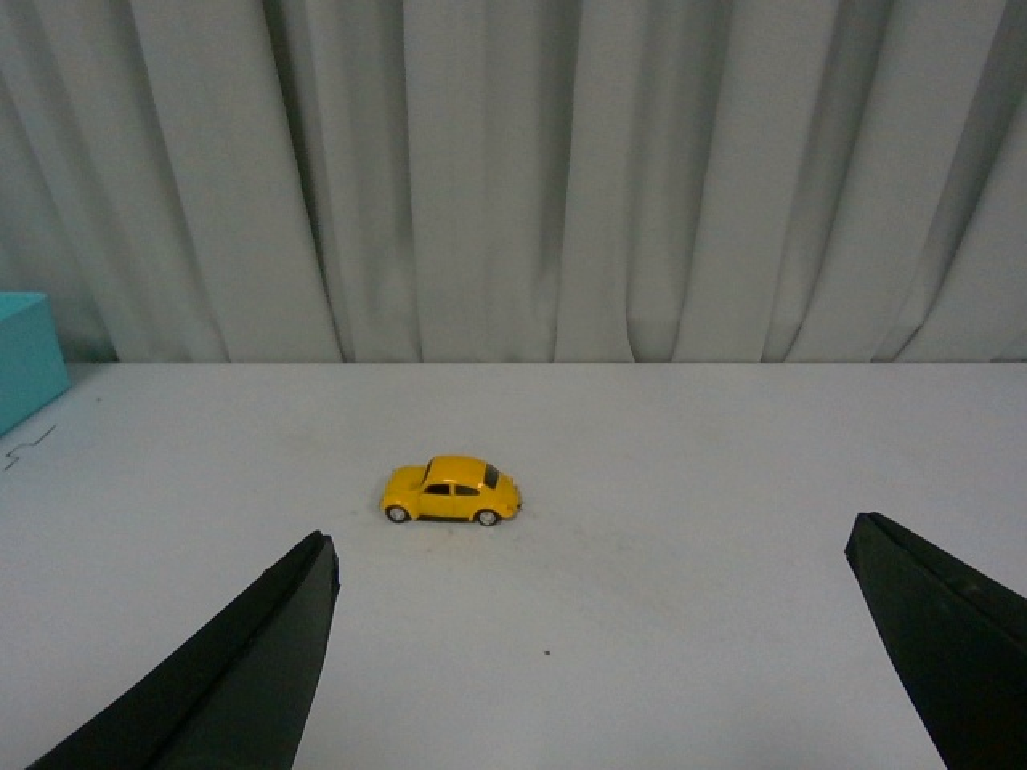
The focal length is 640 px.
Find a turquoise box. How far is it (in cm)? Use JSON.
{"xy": [34, 376], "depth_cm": 60.9}
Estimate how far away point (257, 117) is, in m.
0.537
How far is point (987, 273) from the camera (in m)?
0.607
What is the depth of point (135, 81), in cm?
53.4
